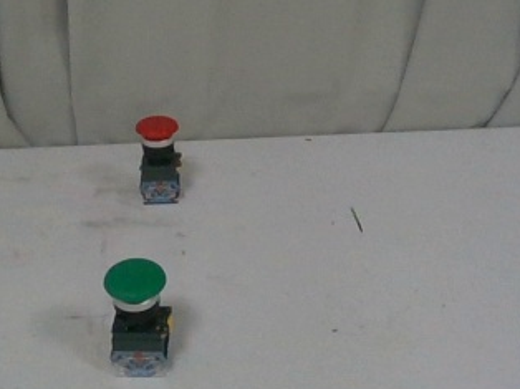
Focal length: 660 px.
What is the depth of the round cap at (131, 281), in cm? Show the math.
Physical span ≈ 3.6 cm
Edge pixels: (105, 281), (164, 281)
Span in the image = 164 - 105 = 59 px
Depth = focal length · physical span / span in the image = 660 · 3.6 / 59 = 40.3 cm
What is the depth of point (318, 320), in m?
0.472
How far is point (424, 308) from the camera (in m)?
0.480
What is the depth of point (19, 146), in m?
0.710
